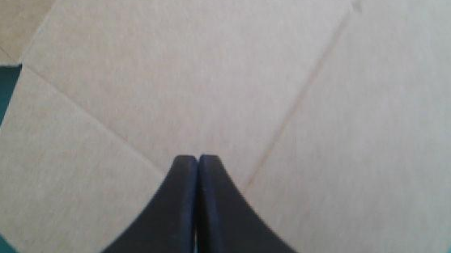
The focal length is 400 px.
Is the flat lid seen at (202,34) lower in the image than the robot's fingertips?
no
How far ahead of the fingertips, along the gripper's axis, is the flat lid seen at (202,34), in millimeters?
157
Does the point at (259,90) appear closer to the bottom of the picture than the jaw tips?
no
